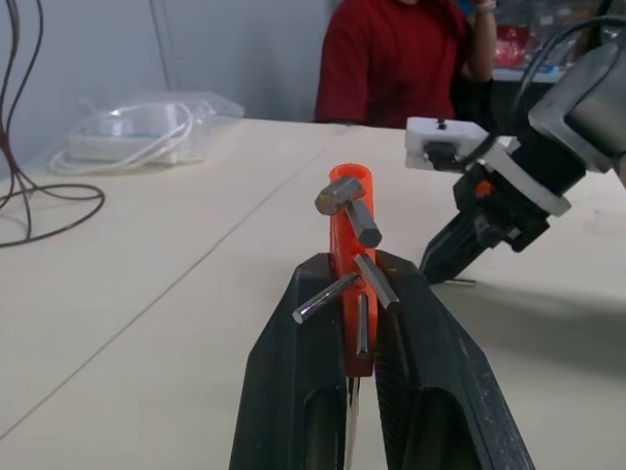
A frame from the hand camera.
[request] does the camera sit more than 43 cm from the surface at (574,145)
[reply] no
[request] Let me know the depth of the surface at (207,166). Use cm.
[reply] about 57.4 cm
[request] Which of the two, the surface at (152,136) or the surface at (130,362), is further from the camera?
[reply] the surface at (152,136)
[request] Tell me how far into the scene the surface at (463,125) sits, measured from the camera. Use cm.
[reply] about 28.3 cm
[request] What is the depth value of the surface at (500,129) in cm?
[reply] about 26.1 cm
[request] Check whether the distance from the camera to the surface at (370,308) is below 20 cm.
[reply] yes
